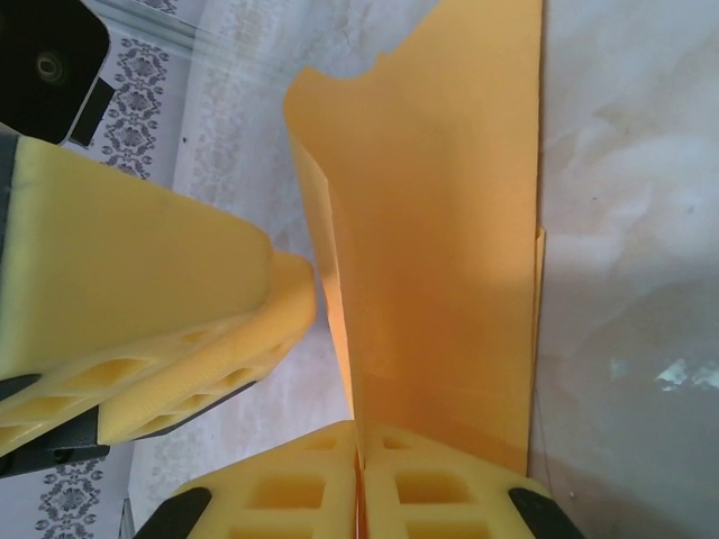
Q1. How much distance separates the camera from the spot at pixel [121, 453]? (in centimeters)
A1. 59.3

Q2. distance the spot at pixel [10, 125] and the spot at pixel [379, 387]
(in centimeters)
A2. 11.4

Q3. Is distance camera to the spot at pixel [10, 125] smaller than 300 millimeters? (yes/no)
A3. Yes

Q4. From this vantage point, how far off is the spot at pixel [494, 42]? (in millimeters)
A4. 99

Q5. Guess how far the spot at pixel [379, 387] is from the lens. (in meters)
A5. 0.120

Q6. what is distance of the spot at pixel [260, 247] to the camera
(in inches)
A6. 3.1

